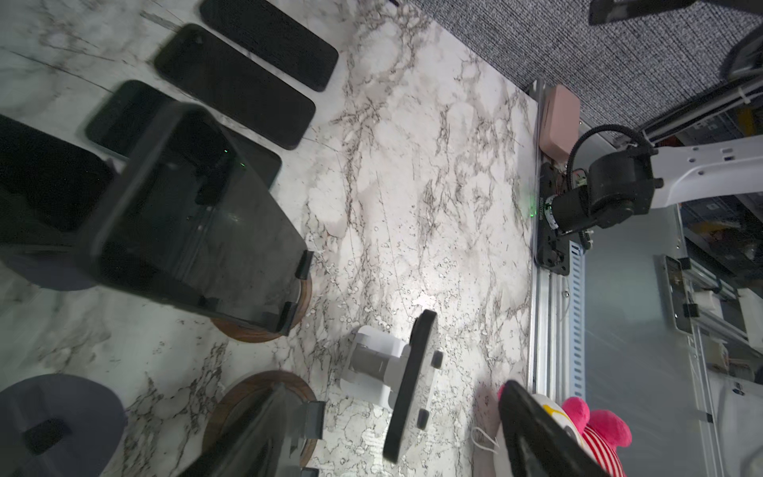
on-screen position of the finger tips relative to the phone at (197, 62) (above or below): below
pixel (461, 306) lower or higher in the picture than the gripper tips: higher
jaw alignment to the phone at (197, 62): left 19.9 cm / up 12.3 cm
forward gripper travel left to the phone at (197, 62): 26.9 cm
